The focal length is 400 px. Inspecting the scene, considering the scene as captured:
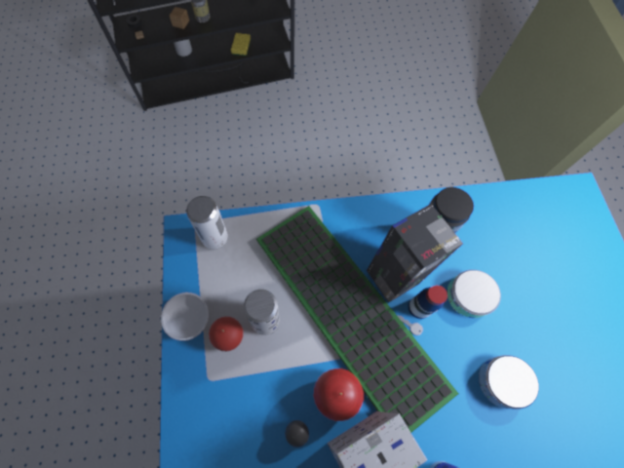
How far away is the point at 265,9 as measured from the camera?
69.63 inches

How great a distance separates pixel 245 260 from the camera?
2.555 ft

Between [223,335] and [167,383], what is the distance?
0.459 ft

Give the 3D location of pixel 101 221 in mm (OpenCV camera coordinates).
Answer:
(-951, -54, 1736)

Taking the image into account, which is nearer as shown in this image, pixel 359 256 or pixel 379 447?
pixel 379 447

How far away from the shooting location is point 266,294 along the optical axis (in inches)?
24.36

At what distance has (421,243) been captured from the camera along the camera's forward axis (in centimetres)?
57.5

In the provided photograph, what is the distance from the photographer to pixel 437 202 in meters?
0.682

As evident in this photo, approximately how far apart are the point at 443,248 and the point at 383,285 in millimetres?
187

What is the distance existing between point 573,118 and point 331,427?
1.386 metres

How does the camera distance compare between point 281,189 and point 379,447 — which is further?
point 281,189

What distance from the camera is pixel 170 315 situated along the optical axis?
72.2cm

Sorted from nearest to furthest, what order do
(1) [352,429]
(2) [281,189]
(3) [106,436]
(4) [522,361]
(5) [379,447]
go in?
(5) [379,447] < (1) [352,429] < (4) [522,361] < (3) [106,436] < (2) [281,189]

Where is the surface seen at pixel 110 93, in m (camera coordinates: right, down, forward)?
(-1.057, -0.739, 2.017)

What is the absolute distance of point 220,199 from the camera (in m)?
1.806

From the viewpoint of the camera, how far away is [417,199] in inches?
33.45

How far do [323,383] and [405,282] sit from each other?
0.682 feet
